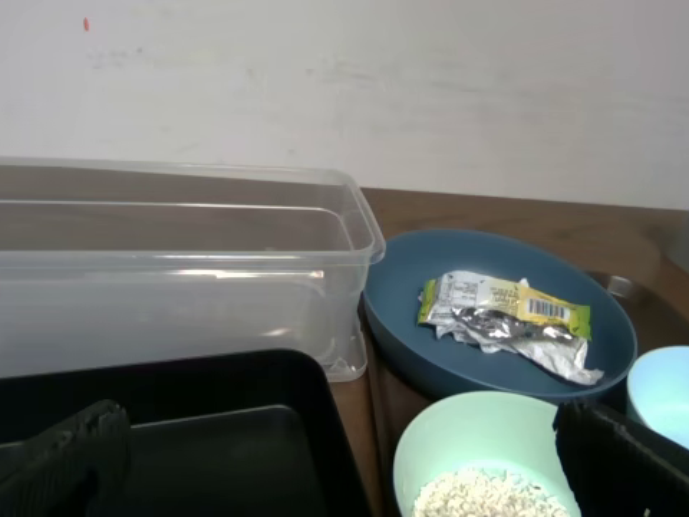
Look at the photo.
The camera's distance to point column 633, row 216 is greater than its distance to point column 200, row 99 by 0.12m.
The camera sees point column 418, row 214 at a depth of 0.57m.
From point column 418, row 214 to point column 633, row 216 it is 0.33m.
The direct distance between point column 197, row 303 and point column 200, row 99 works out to 0.34m.
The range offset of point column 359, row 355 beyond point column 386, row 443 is 0.06m.
